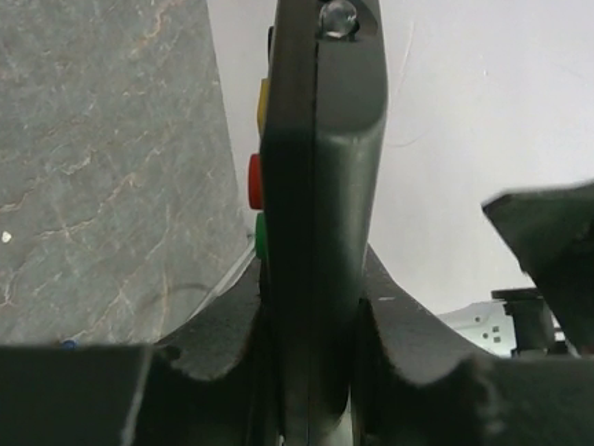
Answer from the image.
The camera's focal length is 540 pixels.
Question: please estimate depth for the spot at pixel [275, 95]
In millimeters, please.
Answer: Roughly 68 mm from the viewpoint.

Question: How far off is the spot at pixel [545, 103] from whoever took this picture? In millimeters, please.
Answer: I'd say 729 mm.

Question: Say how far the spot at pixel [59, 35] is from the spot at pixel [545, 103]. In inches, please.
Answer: Straight line: 24.6 in.

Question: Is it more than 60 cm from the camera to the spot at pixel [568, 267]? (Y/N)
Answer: N

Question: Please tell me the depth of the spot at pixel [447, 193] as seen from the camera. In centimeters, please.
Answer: That's 78.4 cm.

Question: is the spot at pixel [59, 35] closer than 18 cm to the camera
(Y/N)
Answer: N

